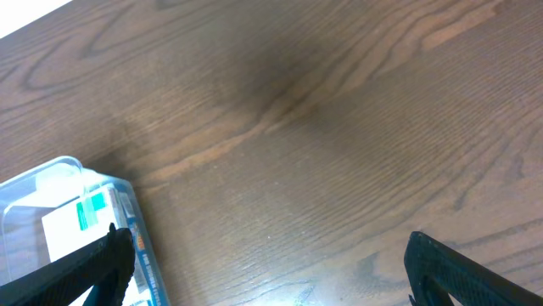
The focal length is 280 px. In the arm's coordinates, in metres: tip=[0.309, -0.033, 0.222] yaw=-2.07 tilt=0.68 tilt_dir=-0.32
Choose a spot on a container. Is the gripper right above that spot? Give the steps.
Container: at (55, 208)
Where the gripper would land: (299, 229)
Error right in the picture ≈ -0.325 m
Error up in the picture ≈ 0.023 m
Picture right, in the arm's axes = (cos(yaw), sin(yaw)) = (cos(-2.07), sin(-2.07)) = (-0.479, -0.878)
Picture up, in the arm's axes = (-sin(yaw), cos(yaw)) = (0.878, -0.479)
Move = error right × picture right + error up × picture up = -0.325 × (-0.479, -0.878) + 0.023 × (0.878, -0.479) = (0.176, 0.274) m
Goal = tip + move = (0.309, -0.033) + (0.176, 0.274) = (0.485, 0.241) m
Distance to move = √(0.176² + 0.274²) = 0.326 m
Lined up (within 0.02 m)? 0.326 ≥ 0.02, so no
